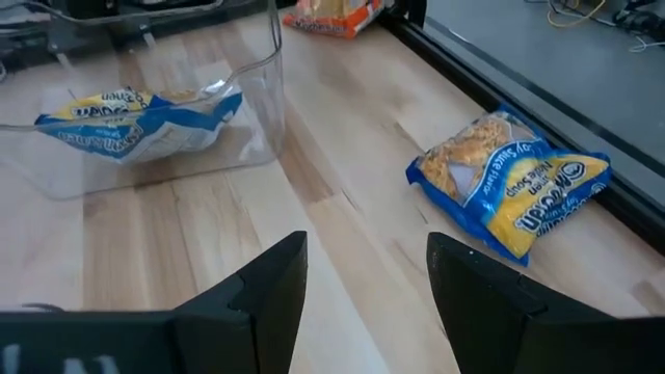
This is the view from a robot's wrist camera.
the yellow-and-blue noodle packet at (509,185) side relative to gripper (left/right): Right
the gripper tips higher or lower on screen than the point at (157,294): Higher
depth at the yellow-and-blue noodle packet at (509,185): 10.4 inches
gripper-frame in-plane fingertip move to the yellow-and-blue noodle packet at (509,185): Right: 4.9 inches, down: 1.4 inches
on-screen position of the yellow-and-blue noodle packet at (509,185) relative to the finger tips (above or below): Above
